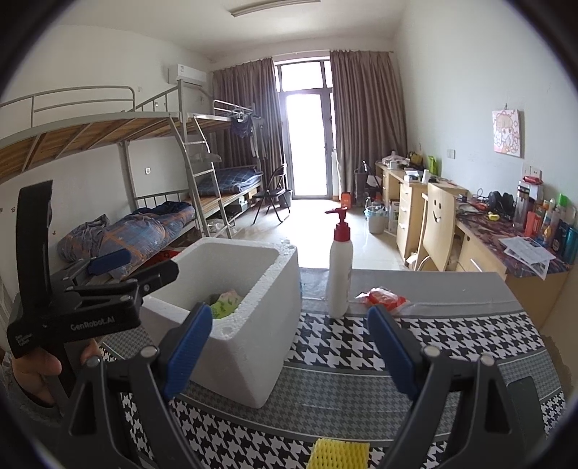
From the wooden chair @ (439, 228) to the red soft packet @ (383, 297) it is 0.9 m.
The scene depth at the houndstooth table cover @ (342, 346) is 0.3 m.
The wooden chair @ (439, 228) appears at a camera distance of 1.0 m.
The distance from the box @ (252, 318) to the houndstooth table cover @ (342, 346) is 0.2 m.
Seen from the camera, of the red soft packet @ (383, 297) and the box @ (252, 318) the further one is the red soft packet.
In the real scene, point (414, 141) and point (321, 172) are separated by 1.7 m, point to point.
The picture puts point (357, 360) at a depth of 0.3 m.
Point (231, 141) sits 3.6 m from the camera.
